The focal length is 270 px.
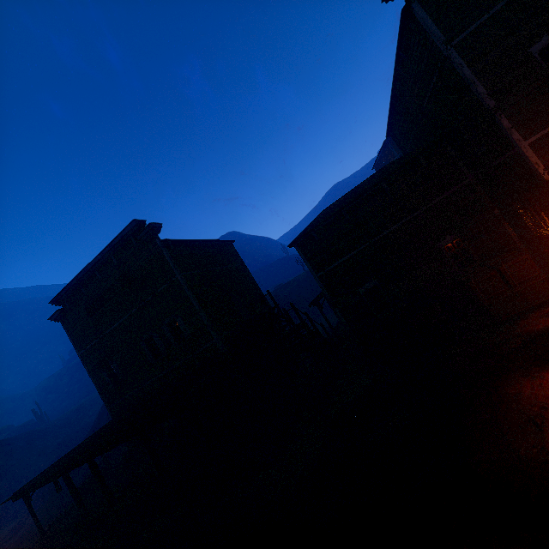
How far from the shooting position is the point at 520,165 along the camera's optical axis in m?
9.23

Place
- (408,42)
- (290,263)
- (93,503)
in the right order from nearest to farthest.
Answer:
(408,42), (93,503), (290,263)

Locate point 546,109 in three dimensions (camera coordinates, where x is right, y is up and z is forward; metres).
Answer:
(8.30, 5.03, 8.37)

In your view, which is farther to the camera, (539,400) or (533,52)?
(533,52)

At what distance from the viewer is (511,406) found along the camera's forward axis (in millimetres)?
6426

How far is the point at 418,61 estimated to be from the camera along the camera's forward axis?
431 inches

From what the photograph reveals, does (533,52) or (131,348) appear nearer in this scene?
(533,52)

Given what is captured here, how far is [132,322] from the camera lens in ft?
53.2

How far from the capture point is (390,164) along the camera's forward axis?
13750mm

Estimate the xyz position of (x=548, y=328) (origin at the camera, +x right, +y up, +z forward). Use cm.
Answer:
(821, -161, 823)

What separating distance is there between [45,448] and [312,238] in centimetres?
5244

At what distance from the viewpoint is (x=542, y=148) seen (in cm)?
851

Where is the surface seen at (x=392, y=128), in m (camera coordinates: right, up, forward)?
(8.16, 10.12, 18.98)

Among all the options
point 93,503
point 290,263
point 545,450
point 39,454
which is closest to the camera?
point 545,450

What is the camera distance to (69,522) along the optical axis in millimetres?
14570

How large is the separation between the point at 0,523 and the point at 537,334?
52.4 m

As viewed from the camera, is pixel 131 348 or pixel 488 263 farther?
pixel 131 348

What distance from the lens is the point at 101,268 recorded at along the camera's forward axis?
1658 centimetres

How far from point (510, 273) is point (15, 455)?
59.3 meters

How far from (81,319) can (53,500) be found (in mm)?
20835

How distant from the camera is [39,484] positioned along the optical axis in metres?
14.1

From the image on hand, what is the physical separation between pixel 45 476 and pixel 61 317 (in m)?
8.86

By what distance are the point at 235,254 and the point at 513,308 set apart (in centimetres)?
1695
